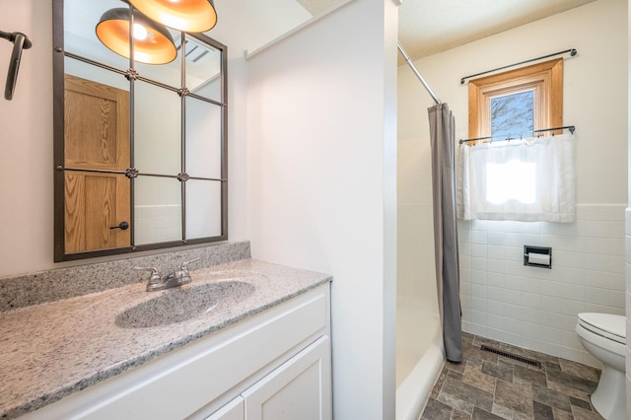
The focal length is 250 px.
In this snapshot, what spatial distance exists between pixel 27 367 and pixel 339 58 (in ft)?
4.39

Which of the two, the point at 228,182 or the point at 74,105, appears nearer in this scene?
the point at 74,105

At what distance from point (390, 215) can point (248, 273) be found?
2.33ft

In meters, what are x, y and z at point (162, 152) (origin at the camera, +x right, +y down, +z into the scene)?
(-0.70, -0.26, 1.15)

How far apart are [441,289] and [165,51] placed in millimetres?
2173

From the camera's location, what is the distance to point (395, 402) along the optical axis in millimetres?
1215

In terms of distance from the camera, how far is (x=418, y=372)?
1.59 metres

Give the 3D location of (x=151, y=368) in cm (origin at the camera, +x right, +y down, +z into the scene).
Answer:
(-39, 37, 59)

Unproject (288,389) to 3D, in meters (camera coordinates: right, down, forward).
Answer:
(-0.10, 0.64, 0.90)

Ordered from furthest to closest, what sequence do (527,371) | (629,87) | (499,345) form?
(499,345), (527,371), (629,87)

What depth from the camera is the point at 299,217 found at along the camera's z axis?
4.11ft

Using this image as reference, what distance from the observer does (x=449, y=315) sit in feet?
6.00

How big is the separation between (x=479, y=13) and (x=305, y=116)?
5.76ft

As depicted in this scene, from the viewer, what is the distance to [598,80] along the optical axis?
68.6 inches

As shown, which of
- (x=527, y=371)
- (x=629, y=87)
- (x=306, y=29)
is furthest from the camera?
(x=527, y=371)

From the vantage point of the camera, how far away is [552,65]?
74.8 inches

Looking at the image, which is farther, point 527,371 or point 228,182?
point 527,371

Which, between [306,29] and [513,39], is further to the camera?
[513,39]

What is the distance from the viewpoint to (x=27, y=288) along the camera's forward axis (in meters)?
0.82

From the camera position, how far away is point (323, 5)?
1.80 meters

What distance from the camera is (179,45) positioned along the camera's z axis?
1.20m

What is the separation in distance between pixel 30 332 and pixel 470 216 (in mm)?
2535

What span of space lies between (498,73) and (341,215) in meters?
2.08
